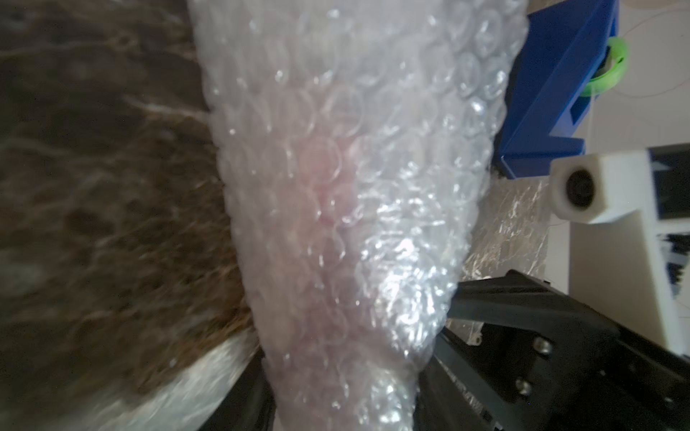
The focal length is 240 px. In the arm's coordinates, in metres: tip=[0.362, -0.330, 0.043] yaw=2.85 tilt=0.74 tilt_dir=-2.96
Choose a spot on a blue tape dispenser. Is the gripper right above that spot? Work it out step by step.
Blue tape dispenser: at (553, 93)
Spot straight below the gripper: (342, 351)
Offset right in the image ~ 0.236 m
Offset up in the image ~ 0.129 m
Image right, in the arm's axes = (cos(yaw), sin(yaw)) = (cos(2.85), sin(2.85)) = (-0.958, 0.287)
Image up, in the arm's axes = (-sin(yaw), cos(yaw)) = (-0.287, -0.958)
Move = offset right * image right + offset up * image up = 0.236 * (-0.958, 0.287) + 0.129 * (-0.287, -0.958) = (-0.263, -0.056) m
New position = tip + move = (0.362, -0.330) + (-0.263, -0.056) = (0.099, -0.386) m
Distance to move = sqrt((-0.263)**2 + (-0.056)**2) = 0.269 m
Lined up (within 0.02 m)? 0.269 >= 0.02, so no
